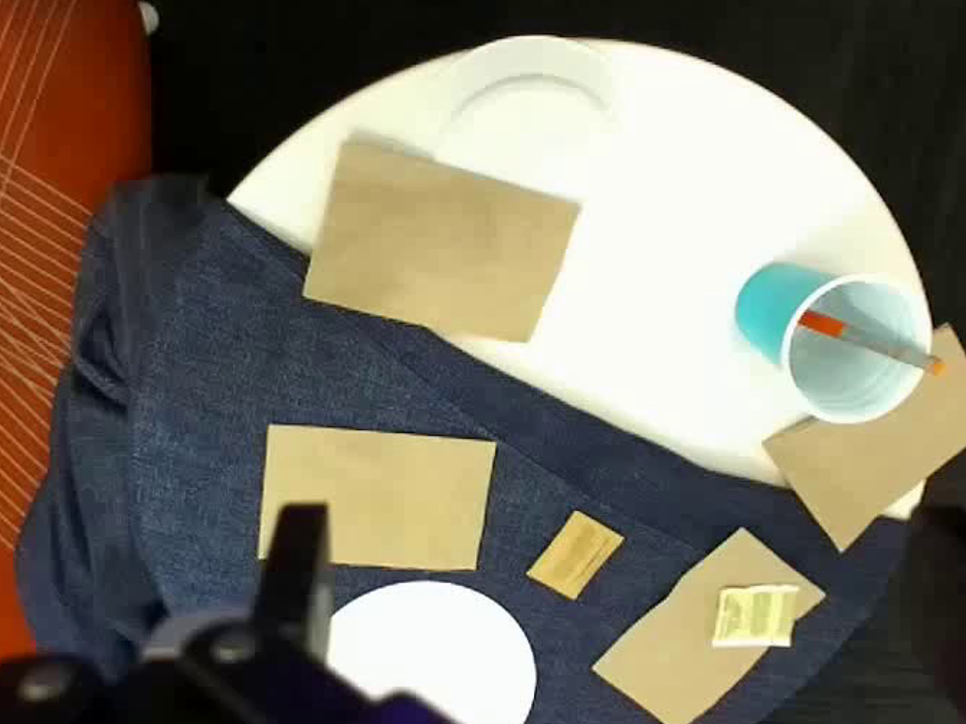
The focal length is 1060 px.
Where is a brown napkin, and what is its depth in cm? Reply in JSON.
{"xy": [439, 246], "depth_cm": 70.9}
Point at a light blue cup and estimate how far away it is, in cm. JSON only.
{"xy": [855, 383], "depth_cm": 68.4}
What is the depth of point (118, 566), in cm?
94.7
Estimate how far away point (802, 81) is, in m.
1.452
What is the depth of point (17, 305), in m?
0.966
